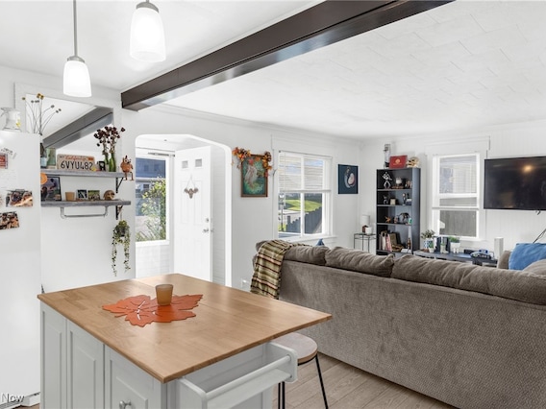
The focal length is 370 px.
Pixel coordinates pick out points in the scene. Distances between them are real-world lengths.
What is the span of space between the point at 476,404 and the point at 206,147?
3889mm

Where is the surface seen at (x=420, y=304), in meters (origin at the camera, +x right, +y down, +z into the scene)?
(0.94, 0.64, 2.37)

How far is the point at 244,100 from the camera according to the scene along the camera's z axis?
3.96m

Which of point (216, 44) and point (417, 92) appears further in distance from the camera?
point (417, 92)

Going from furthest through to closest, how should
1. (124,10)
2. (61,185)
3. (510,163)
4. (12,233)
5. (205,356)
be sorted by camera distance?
(510,163) > (61,185) > (12,233) > (124,10) > (205,356)

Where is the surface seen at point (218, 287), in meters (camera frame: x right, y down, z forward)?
(-0.31, 0.48, 2.16)

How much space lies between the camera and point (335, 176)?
6440mm

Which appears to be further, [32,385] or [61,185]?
[61,185]

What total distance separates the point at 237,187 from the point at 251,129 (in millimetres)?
851

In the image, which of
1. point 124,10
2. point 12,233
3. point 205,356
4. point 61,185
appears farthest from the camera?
point 61,185

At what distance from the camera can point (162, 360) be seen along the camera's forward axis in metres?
1.18

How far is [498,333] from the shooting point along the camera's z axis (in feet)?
6.78

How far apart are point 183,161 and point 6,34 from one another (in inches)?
117

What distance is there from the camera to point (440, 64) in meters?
2.90

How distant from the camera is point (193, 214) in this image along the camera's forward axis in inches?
202

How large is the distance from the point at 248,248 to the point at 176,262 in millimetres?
1242

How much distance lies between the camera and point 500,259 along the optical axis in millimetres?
4189

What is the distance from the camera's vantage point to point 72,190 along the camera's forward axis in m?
3.38

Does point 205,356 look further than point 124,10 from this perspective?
No

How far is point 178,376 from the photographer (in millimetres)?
1105

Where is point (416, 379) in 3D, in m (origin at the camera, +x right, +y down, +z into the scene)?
(0.95, 1.15, 2.44)

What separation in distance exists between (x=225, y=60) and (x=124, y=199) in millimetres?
1923

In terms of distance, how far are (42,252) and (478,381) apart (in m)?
3.40
